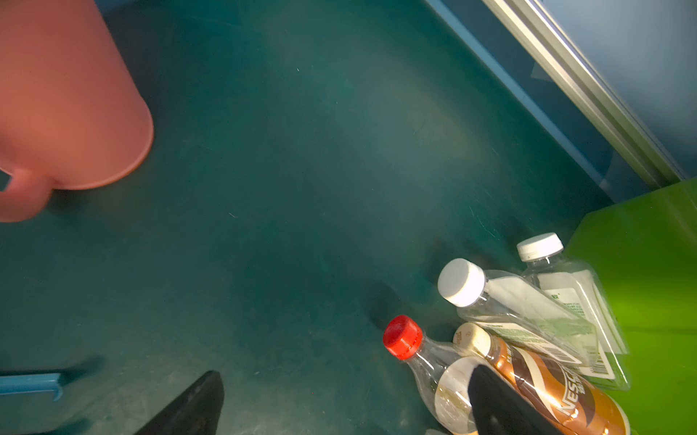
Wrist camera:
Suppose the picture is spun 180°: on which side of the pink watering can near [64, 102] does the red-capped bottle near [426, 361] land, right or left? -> left
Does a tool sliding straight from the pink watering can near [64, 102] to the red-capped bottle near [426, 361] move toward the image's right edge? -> yes
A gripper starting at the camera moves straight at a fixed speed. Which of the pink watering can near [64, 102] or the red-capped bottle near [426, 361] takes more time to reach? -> the red-capped bottle
